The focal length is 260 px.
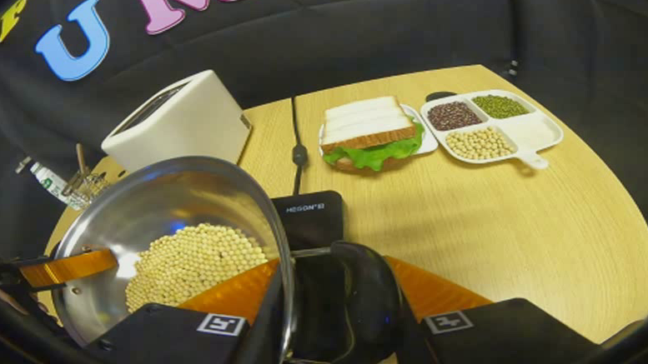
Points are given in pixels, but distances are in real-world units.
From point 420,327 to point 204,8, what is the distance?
2.100 ft

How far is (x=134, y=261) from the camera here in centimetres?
19.3

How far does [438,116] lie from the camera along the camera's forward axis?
0.275 meters

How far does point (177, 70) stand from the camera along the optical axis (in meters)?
0.485

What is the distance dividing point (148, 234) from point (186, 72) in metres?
0.496

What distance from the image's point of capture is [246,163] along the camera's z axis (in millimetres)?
346

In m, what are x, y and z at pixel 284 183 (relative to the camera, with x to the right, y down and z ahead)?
(-0.044, 0.002, 0.286)

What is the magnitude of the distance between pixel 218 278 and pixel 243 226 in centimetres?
5.5

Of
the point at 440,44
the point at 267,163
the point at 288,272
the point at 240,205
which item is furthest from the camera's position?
the point at 440,44

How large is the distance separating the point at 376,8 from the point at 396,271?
552mm

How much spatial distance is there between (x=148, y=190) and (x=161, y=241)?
0.201 feet

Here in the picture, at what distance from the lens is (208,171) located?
0.181 m

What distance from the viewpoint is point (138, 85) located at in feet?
1.618

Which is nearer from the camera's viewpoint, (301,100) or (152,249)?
(152,249)

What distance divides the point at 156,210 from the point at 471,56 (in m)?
0.727

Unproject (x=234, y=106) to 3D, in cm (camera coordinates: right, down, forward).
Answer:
(-14.5, -13.8, 37.2)

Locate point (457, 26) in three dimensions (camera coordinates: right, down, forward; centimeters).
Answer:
(31.4, -41.9, 41.0)

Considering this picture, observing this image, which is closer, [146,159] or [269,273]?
[269,273]

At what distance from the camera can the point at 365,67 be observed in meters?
0.524

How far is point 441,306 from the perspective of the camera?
0.077 meters

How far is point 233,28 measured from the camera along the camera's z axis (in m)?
0.419

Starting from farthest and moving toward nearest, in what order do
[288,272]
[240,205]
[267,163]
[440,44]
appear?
[440,44] > [267,163] > [240,205] > [288,272]
